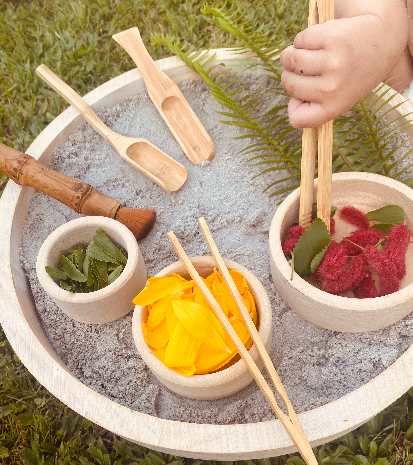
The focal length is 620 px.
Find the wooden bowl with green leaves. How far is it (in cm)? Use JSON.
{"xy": [104, 294], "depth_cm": 39.2}
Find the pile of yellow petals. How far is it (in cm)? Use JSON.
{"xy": [194, 322], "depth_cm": 37.3}
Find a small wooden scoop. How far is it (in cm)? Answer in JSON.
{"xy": [123, 144], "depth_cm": 48.1}
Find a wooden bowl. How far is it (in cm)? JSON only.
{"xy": [224, 376], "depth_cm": 36.0}
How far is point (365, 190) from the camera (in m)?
0.42
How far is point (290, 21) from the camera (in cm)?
63.6
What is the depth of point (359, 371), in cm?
39.5
